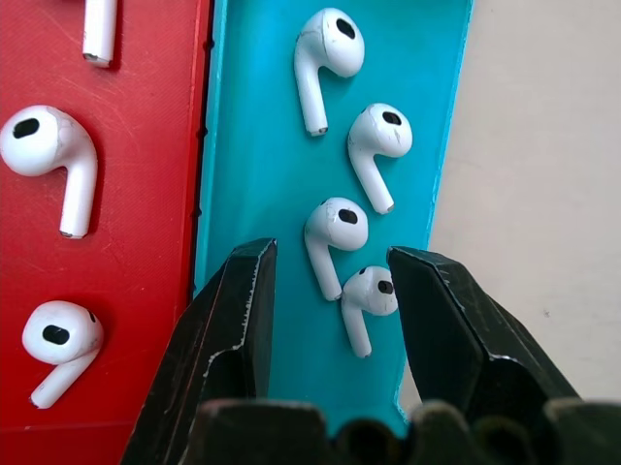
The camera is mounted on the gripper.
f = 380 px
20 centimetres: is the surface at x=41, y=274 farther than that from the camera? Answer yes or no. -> no
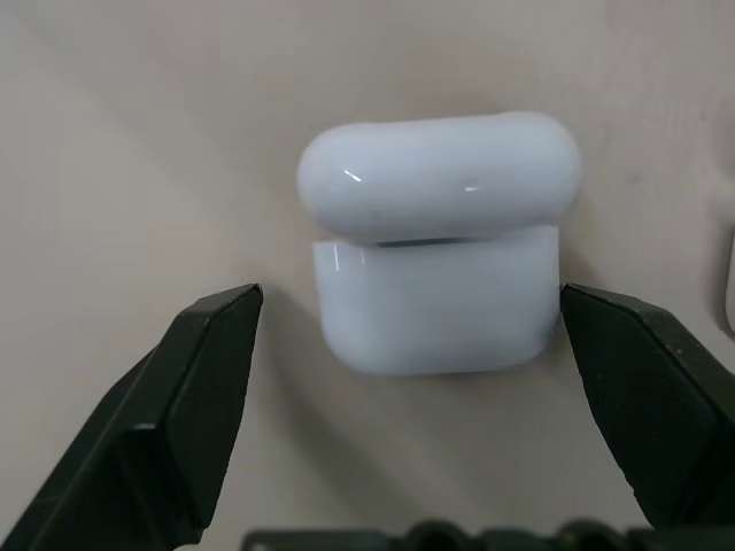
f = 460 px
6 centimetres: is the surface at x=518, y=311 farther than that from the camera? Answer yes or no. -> yes
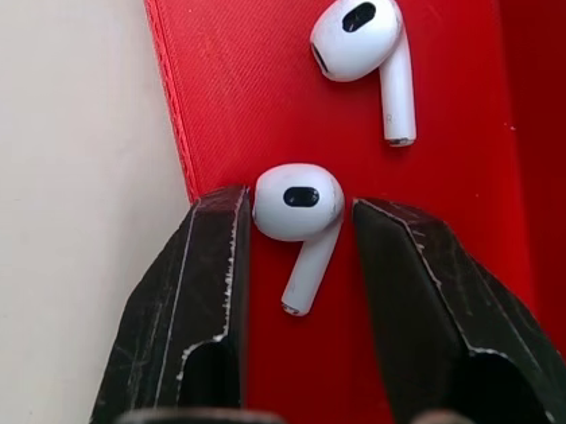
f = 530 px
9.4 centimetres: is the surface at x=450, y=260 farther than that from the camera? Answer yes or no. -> no
